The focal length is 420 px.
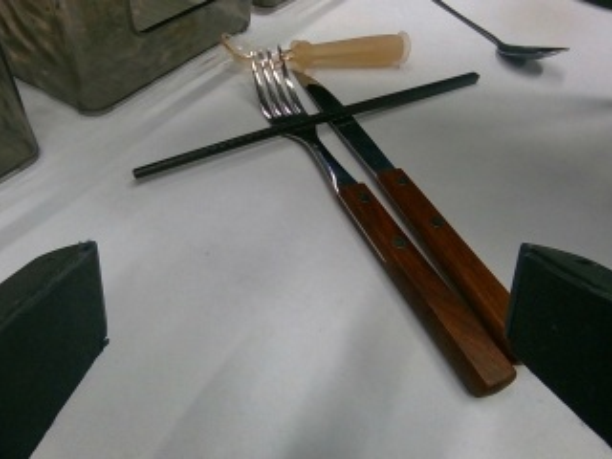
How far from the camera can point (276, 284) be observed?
0.16 metres

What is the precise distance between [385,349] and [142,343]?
0.08 m

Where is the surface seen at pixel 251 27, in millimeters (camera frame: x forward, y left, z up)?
(295, 40, 146)

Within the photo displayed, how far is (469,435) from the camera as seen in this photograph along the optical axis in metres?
0.14

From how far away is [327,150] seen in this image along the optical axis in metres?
0.22

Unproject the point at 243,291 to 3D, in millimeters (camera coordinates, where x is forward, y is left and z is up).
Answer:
(153, 23, -23)

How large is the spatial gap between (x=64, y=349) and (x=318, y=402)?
0.279 ft

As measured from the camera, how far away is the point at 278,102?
9.20 inches

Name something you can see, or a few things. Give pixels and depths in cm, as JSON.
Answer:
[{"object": "wood-handled fork", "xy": [360, 203], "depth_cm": 18.1}, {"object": "wood-handled knife", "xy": [421, 215], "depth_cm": 18.1}, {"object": "pale plastic-handled utensil", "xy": [350, 50], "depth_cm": 27.1}]

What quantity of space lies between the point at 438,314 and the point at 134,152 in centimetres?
15.0

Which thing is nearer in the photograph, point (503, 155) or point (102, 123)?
point (102, 123)

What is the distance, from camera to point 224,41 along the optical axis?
0.862 ft

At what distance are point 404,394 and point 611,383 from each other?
79mm

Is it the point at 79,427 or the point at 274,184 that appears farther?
the point at 274,184

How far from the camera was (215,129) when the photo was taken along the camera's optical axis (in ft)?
0.70

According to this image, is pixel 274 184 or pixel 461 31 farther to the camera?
pixel 461 31

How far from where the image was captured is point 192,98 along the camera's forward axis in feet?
0.74

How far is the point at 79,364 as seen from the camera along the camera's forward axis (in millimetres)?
74
